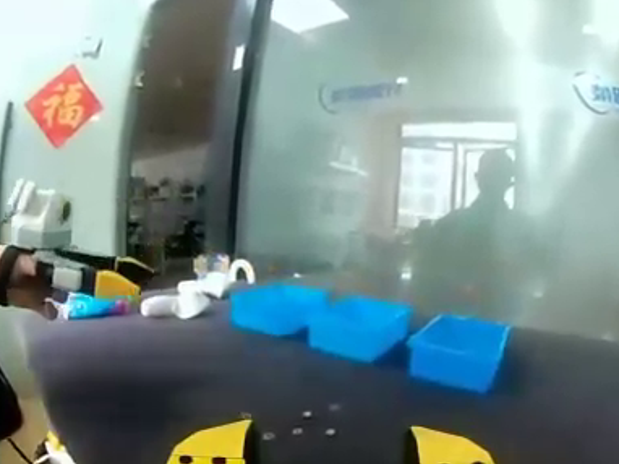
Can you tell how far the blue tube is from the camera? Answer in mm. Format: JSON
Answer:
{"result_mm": 502}
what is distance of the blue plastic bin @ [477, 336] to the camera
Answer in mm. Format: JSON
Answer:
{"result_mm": 507}
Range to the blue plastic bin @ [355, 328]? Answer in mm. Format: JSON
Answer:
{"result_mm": 469}
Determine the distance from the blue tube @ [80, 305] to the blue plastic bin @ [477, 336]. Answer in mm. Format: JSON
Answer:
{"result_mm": 697}
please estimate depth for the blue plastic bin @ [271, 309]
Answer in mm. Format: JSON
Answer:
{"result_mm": 541}
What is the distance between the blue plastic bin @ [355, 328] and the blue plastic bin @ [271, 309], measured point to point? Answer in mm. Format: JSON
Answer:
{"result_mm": 151}
